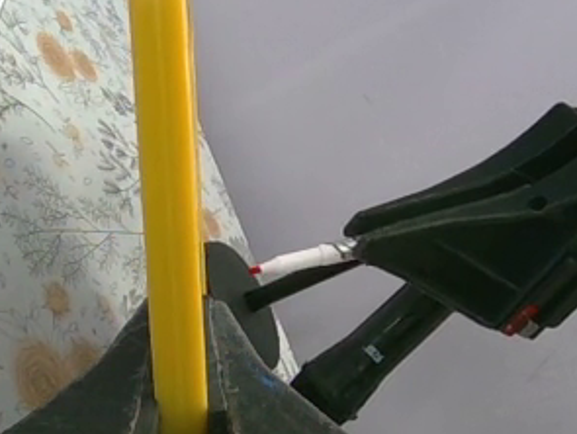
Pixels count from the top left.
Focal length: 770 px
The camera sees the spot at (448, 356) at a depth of 71.4 cm.
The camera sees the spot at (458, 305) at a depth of 37.6 cm.
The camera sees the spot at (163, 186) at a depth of 8.9 cm.
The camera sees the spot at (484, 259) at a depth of 36.8 cm.
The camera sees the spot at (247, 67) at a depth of 81.2 cm.
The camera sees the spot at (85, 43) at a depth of 59.2 cm.
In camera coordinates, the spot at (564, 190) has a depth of 35.3 cm.
